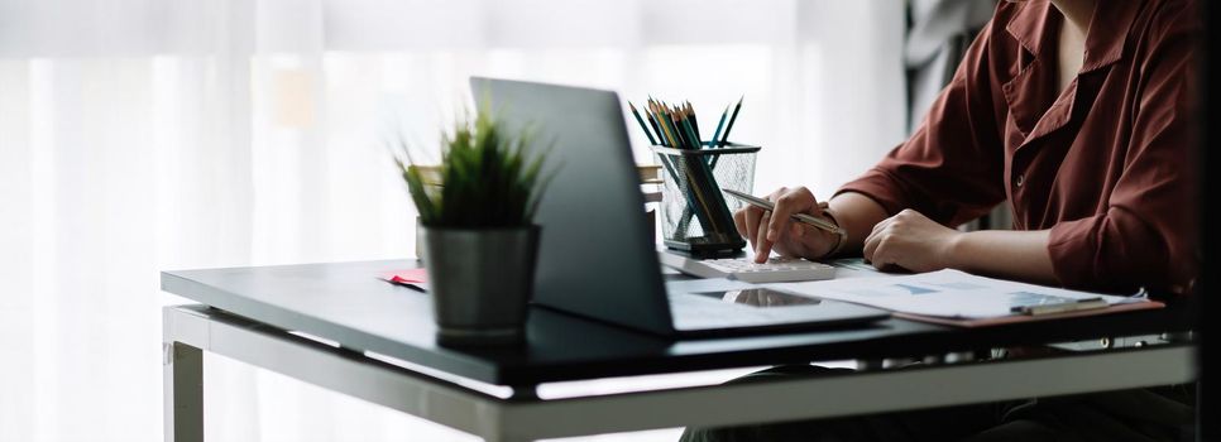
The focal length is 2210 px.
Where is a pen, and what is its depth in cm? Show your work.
Position in the image: (793, 216)
Endpoints: (722, 190), (842, 231)
Apparent size = √((842 - 722)² + (231 - 190)²) = 127 px
Real size ≈ 13.1 cm
Distance = focal length · real size / apparent size = 2210 · 13.1 / 127 = 228.0 cm
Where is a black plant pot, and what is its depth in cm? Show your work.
Position in the image: (480, 282)
Endpoints: (478, 344), (483, 229)
Apparent size = √((483 - 478)² + (344 - 229)²) = 115 px
Real size ≈ 8.9 cm
Distance = focal length · real size / apparent size = 2210 · 8.9 / 115 = 171.0 cm
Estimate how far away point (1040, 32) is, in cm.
245.5
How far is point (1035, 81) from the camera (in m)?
2.440
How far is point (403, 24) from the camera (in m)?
3.285
